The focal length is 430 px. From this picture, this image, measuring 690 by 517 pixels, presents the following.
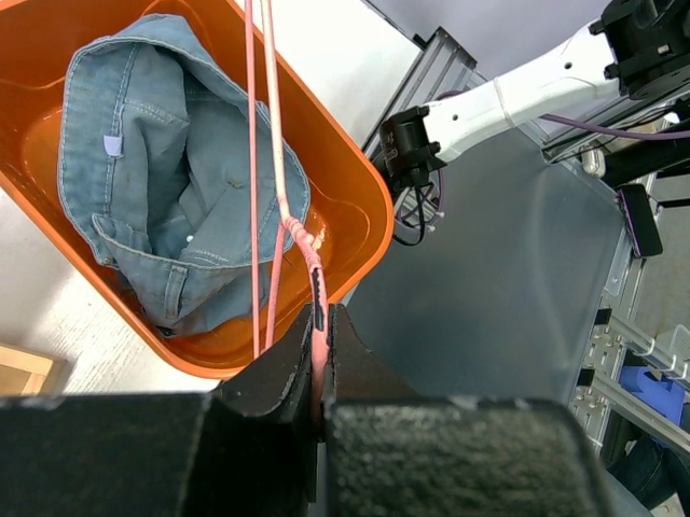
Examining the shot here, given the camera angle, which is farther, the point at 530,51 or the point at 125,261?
the point at 530,51

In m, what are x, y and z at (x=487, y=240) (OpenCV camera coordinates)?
(0.242, -0.038, 0.708)

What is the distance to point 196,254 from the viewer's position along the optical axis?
418mm

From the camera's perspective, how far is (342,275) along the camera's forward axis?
46.0 centimetres

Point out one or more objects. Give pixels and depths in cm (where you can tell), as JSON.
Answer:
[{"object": "pink wire hanger", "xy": [279, 164]}, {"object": "orange basket", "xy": [356, 194], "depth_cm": 49.6}, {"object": "blue denim skirt", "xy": [152, 163], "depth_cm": 40.5}]

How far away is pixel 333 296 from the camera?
0.406 meters

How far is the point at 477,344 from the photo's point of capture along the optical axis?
66.0cm

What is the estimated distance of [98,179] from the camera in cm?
38.1

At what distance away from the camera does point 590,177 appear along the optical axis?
83.0 centimetres

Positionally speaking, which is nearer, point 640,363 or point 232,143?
point 232,143

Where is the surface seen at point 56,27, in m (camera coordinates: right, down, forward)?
(-0.277, -0.228, 0.405)

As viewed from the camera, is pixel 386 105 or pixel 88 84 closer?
pixel 88 84

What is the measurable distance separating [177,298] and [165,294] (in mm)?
10

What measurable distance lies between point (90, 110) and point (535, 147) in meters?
0.729

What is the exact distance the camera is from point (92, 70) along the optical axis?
341 millimetres

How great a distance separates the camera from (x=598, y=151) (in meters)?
0.817

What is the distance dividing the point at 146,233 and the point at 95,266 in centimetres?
8.1

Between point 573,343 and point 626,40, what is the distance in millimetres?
506
